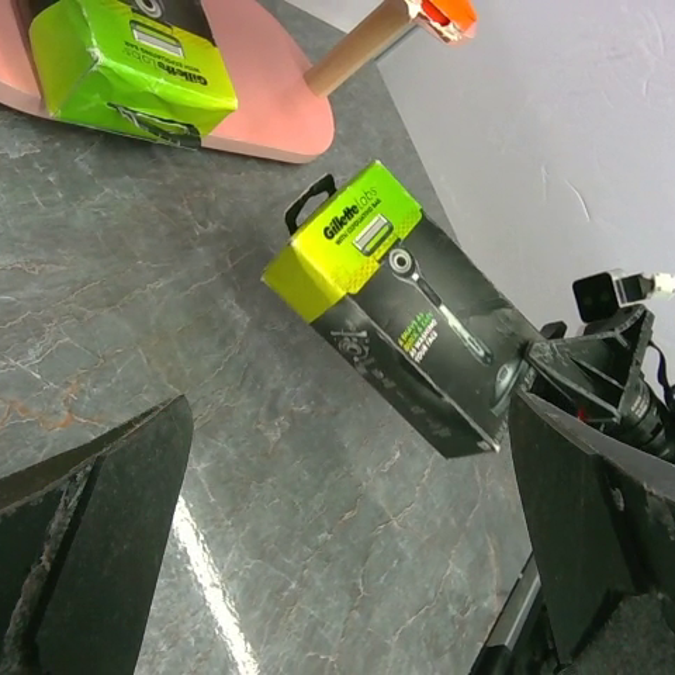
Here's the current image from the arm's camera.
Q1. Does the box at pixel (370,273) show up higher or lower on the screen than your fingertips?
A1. In the 2D image, the box at pixel (370,273) appears higher than the fingertips.

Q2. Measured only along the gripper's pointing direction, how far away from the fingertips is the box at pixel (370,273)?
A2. Along where the gripper points, the separation between its tips and the box at pixel (370,273) is 16.4 cm.

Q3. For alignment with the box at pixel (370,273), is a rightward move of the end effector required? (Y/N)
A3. Y.

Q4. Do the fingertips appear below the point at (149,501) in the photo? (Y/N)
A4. N.

